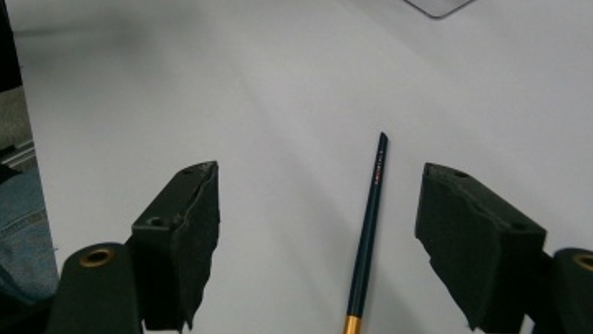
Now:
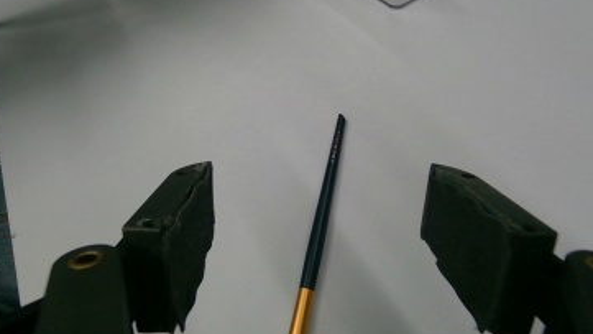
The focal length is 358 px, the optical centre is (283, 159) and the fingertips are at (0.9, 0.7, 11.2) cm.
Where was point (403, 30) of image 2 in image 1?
[443, 42]
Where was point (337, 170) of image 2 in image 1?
[380, 193]
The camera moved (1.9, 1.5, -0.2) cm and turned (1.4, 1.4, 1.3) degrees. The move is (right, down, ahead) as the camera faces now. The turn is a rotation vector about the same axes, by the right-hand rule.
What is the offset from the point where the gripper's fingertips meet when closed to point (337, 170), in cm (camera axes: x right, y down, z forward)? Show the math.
In image 1: (380, 193)
Lens distortion: small
Without the rotation = (380, 193) rotated by (-1.4, -1.4, -1.3) degrees = (372, 200)
Shift in x = 372 - 337 = 35 px
Pixels from centre = 372 - 283 = 89 px
Depth = (focal length * move right - pixels from centre * move ahead) / shift = (358 * 1.9 - 89 * (-0.2)) / 35 = (680.2 - (-17.8)) / 35 = 698 / 35 = 19.9 cm
Right of the camera = (x - centre x) * depth / focal length = (337 - 283) * 19.9 / 358 = 3.0 cm
Down from the camera = (y - centre y) * depth / focal length = (170 - 159) * 19.9 / 358 = 0.6 cm
From the fingertips = (right, down, depth) - fingertips = (3.0, 0.6, 19.9) - (0.9, 0.7, 11.2) = (2.1, -0.1, 8.7) cm
Between the fingers? no
